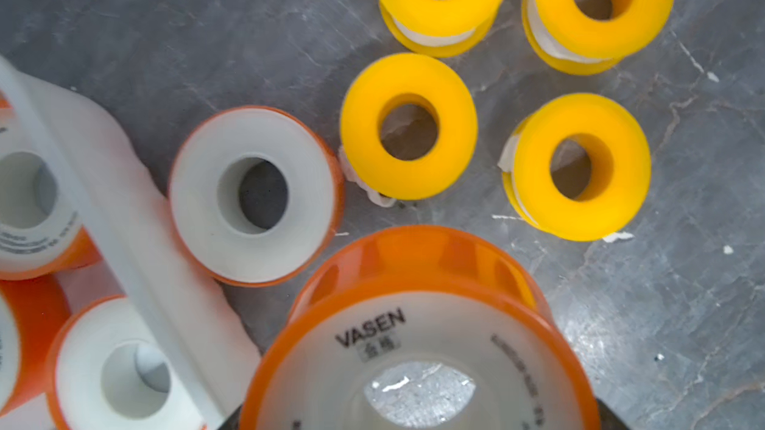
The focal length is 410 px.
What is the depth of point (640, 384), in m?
0.20
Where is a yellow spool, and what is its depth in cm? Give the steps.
Location: (589, 119)
Edge pixels: (512, 133), (644, 199)
Apparent size = √((644 − 512)² + (199 − 133)²) = 148 px
Physical size ≈ 6.1 cm
Depth = focal length × physical size / apparent size = 410 × 6.1 / 148 = 16.9 cm
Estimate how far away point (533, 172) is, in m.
0.17
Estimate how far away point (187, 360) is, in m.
0.13
